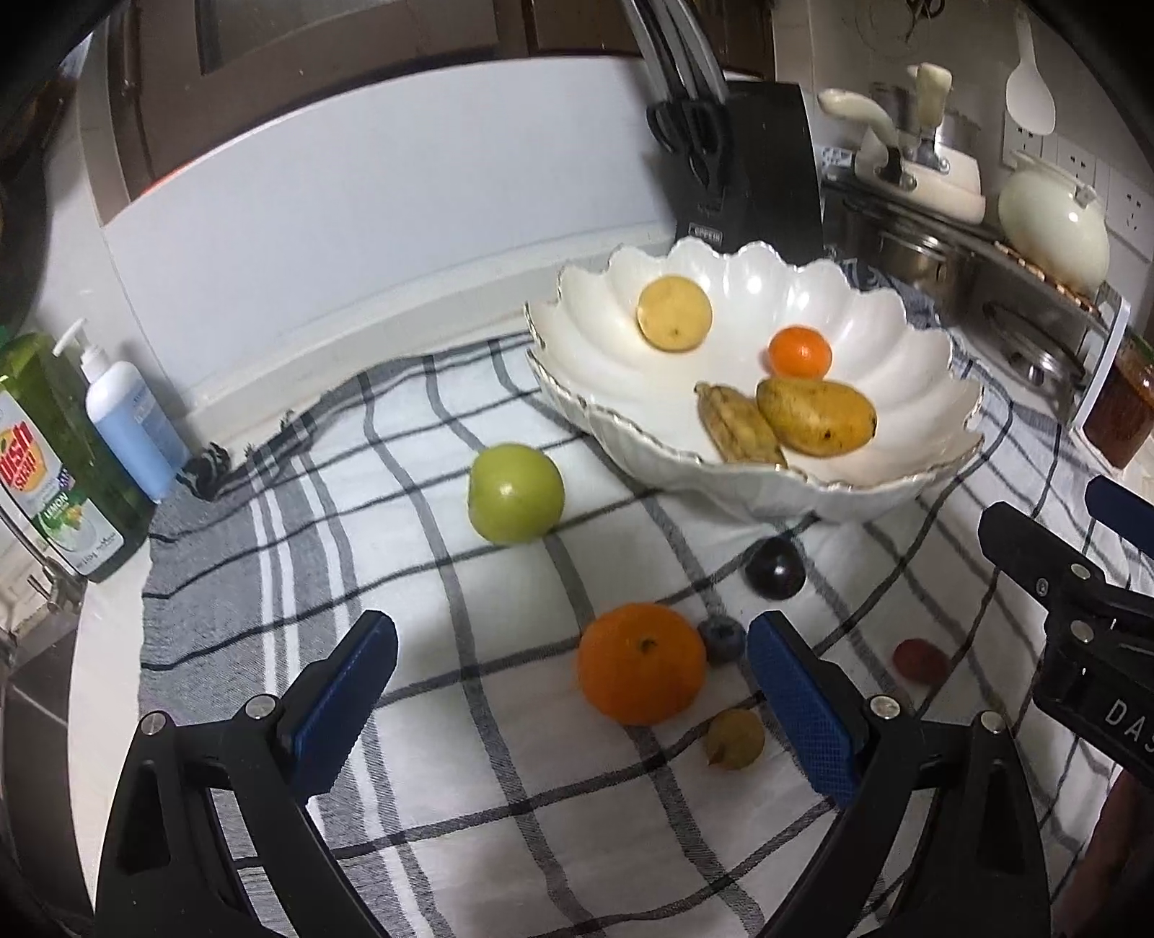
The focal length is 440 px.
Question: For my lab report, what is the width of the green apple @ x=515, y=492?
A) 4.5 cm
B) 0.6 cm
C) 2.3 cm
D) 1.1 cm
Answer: A

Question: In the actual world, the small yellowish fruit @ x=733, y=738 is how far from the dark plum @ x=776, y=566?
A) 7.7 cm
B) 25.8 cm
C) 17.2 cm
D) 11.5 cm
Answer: A

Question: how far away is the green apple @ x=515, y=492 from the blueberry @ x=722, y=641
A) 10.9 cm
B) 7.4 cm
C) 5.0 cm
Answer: A

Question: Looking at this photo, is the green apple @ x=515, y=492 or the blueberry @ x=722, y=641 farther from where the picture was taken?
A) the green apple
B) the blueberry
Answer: A

